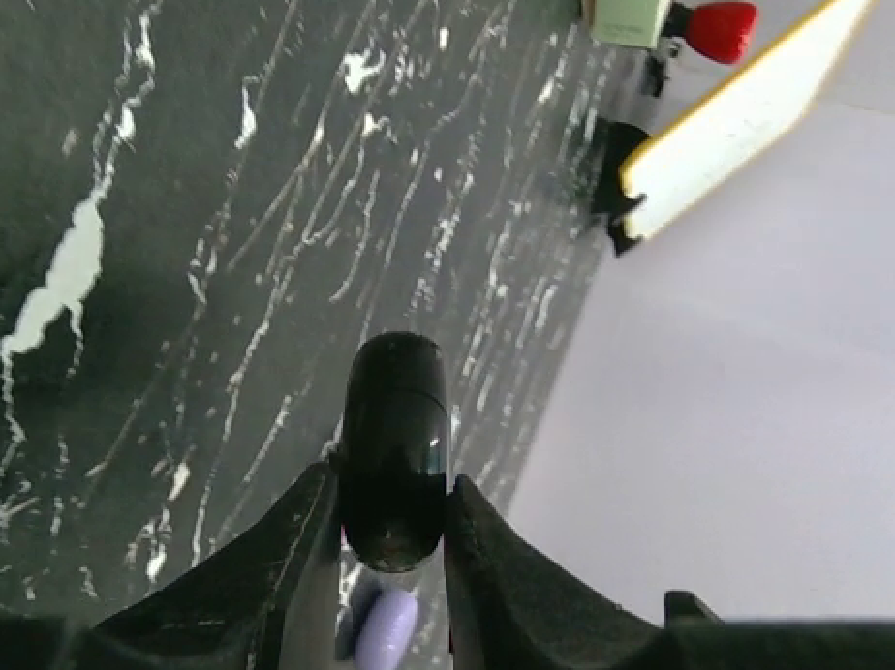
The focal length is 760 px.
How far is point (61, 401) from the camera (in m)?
0.135
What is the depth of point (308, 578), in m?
0.100
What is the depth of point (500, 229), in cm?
37.6
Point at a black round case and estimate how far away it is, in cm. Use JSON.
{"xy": [396, 444], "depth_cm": 13.4}
